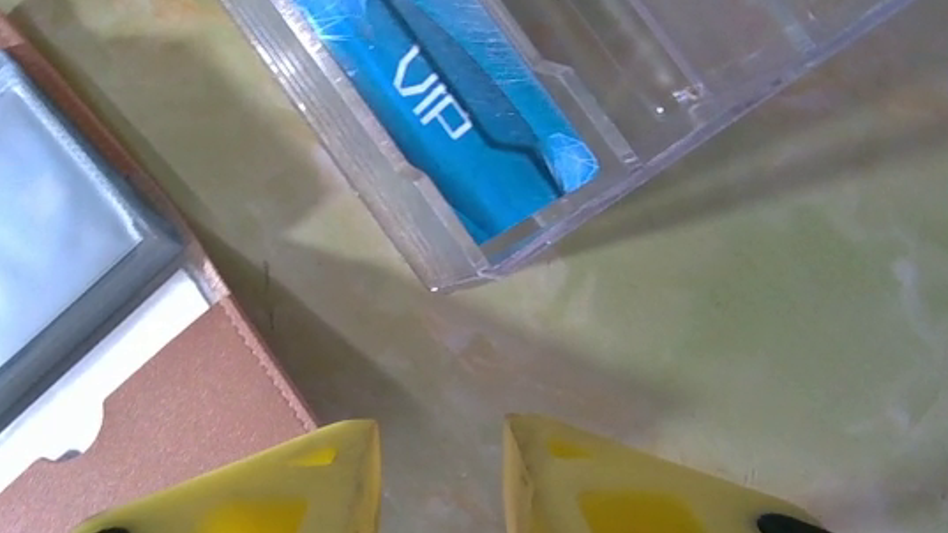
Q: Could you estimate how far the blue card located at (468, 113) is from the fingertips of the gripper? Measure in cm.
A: 6.9cm
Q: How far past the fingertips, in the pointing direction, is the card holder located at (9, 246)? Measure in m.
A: 0.078m
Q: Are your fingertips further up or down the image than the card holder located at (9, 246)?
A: Down
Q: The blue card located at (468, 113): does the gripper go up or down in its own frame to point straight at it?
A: Up
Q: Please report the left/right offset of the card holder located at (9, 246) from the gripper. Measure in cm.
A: Left: 10.6cm
